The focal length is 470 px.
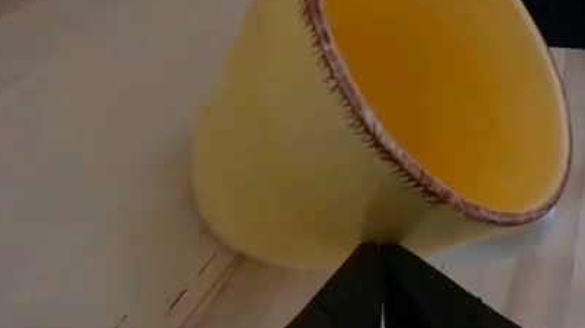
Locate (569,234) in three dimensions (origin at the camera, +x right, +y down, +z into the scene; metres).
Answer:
(0.180, 0.046, 0.286)

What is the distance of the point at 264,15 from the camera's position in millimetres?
97

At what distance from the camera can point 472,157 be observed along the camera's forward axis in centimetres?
12.8

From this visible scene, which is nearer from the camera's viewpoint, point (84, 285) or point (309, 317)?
point (309, 317)

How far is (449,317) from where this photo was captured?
66mm

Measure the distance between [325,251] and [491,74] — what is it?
0.226 ft

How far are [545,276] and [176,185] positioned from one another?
21.6cm

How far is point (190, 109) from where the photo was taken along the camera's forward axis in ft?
0.599

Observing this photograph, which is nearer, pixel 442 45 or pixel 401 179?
pixel 401 179

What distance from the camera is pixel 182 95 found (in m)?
0.183

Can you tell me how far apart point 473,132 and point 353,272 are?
0.222 feet

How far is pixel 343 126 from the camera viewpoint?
0.083 meters

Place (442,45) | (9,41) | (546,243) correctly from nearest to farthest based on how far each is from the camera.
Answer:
(442,45)
(9,41)
(546,243)

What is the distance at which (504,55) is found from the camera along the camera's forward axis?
128mm

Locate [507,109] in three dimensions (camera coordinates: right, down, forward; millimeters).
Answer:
(60, -15, 125)

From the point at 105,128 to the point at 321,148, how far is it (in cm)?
10.1

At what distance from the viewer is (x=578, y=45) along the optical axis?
0.533 feet

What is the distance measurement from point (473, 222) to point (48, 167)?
126 millimetres

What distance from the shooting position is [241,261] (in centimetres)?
17.0

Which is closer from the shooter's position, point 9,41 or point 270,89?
point 270,89

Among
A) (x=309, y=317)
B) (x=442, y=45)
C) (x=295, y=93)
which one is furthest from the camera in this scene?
(x=442, y=45)

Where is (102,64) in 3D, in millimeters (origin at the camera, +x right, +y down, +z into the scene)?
(-65, -34, 172)

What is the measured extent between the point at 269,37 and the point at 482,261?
19.0cm
